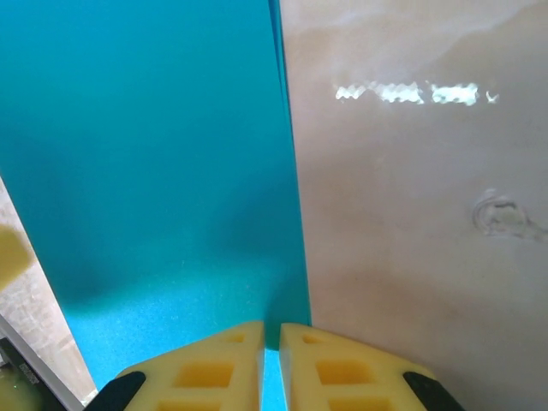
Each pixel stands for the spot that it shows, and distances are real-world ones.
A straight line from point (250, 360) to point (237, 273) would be 2.4 centimeters long.
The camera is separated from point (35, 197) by 9.5 centimeters.
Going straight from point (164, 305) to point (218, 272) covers 2.1 centimeters.
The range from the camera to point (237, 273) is 8.6 centimeters.
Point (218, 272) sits 8.7 centimeters from the camera.
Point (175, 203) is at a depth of 8.5 centimeters.
